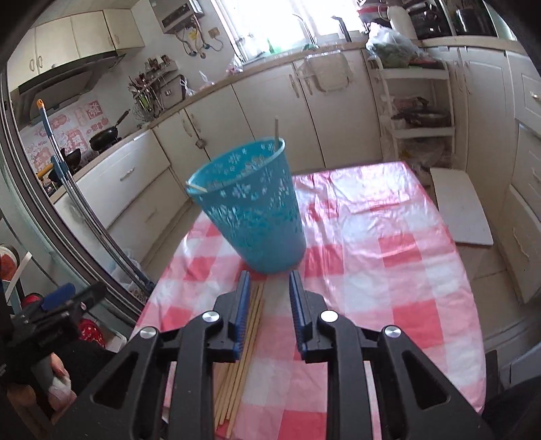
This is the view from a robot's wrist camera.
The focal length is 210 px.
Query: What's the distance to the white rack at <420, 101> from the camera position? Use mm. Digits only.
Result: 666
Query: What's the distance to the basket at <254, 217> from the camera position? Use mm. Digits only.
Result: 226
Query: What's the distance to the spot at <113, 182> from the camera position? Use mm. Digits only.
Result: 957
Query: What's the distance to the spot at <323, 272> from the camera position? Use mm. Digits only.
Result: 267
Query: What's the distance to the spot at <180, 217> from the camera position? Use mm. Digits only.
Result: 1557
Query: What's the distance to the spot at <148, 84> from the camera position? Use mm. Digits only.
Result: 1309
